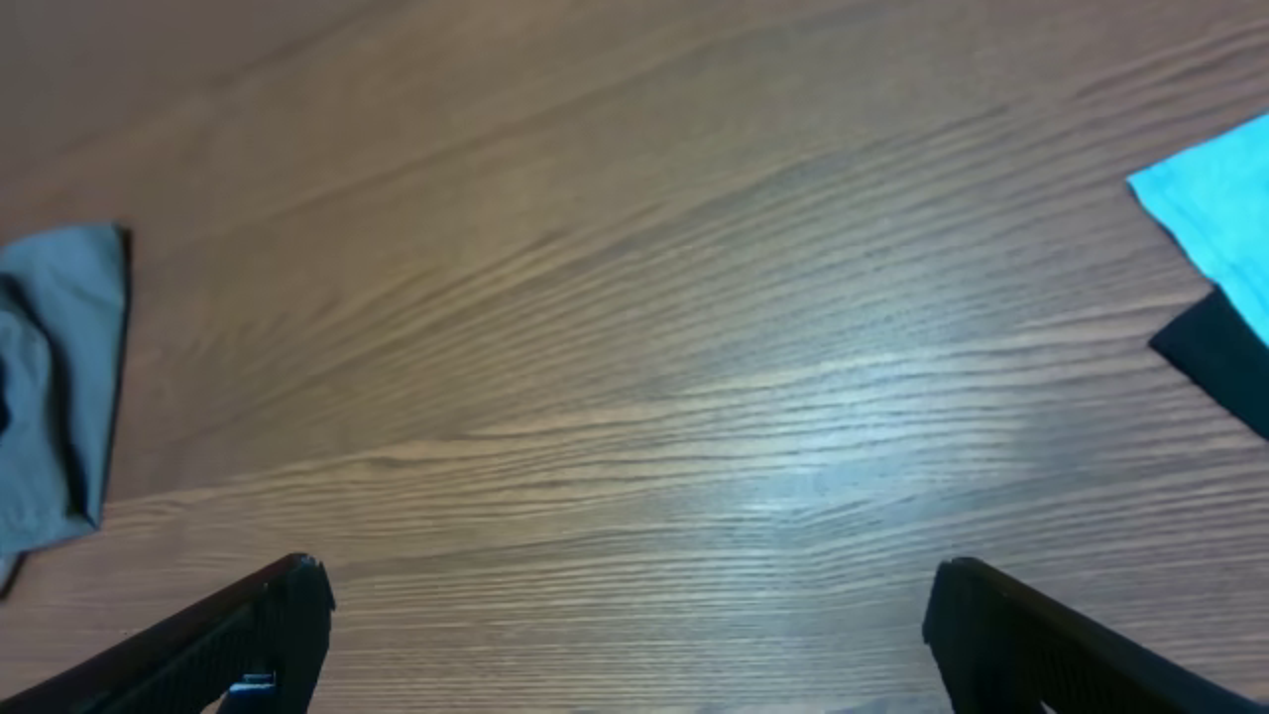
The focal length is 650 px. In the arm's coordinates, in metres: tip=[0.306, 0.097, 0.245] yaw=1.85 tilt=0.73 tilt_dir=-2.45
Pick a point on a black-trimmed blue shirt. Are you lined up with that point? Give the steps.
Black-trimmed blue shirt: pixel (1220, 199)
Spot straight below the gripper: (797, 530)
Offset right in the image ≈ 0.198 m
Offset up in the image ≈ 0.150 m
Image right, in the arm's axes = (cos(yaw), sin(yaw)) = (cos(1.85), sin(1.85)) = (-0.276, 0.961)
Image up, in the arm's axes = (-sin(yaw), cos(yaw)) = (-0.961, -0.276)
Move = offset right × image right + offset up × image up = 0.198 × (-0.276, 0.961) + 0.150 × (-0.961, -0.276) = (-0.199, 0.149) m
Target = tip + move = (0.306, 0.097) + (-0.199, 0.149) = (0.107, 0.246) m
Length of the move = √((-0.199)² + 0.149²) = 0.249 m
Lined up (within 0.02 m)? 0.249 ≥ 0.02, so no
